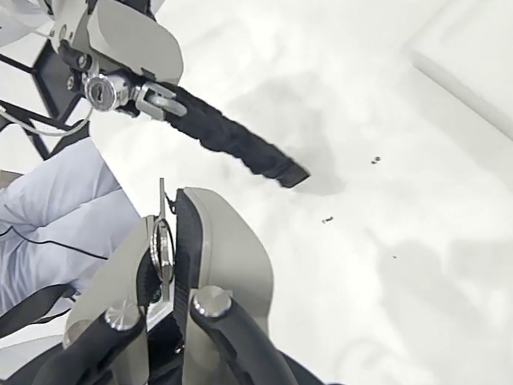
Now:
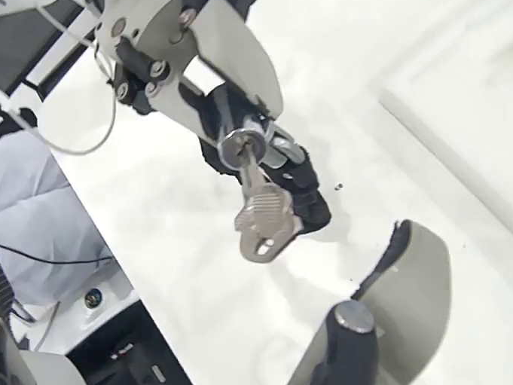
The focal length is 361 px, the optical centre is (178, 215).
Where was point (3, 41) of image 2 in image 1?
[63, 62]
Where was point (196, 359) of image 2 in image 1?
hidden
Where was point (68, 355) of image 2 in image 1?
hidden
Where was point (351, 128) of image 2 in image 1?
[386, 98]
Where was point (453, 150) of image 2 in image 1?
[495, 106]
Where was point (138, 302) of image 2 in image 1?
hidden
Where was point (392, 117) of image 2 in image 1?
[429, 81]
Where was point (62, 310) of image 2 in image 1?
hidden
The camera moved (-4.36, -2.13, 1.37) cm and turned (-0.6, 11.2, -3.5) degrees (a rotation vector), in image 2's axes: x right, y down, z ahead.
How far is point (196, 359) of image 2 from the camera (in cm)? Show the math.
Match in image 1: hidden, so can't triangulate
Depth ≈ 46.2 cm
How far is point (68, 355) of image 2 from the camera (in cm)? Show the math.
Match in image 1: hidden, so can't triangulate
Depth ≈ 87.5 cm
